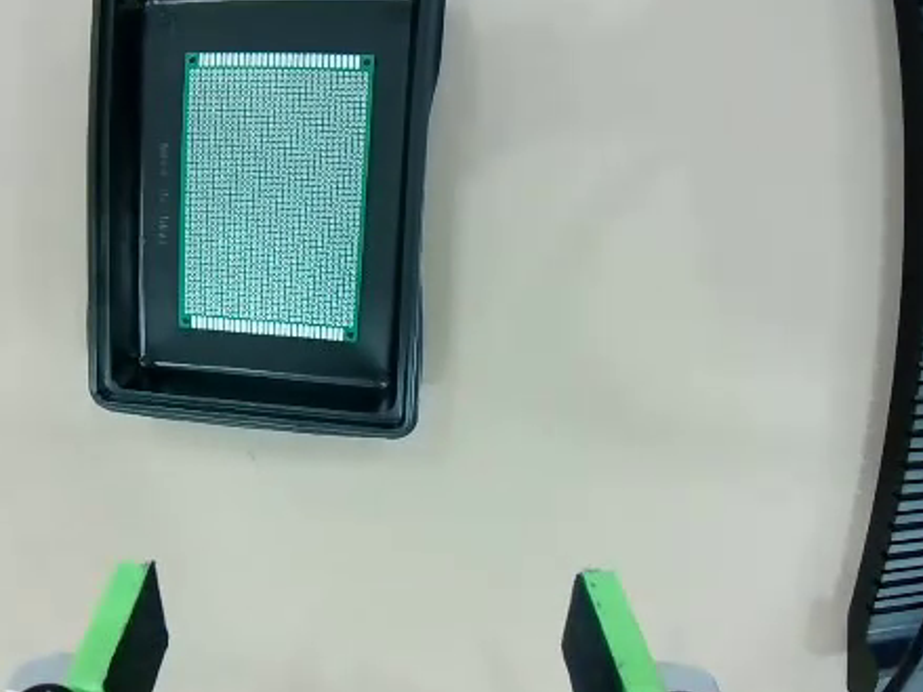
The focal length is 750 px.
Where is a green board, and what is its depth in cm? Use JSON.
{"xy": [276, 144], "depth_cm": 30.3}
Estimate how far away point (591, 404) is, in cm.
31.6
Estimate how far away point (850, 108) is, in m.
0.26
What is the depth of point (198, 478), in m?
0.35
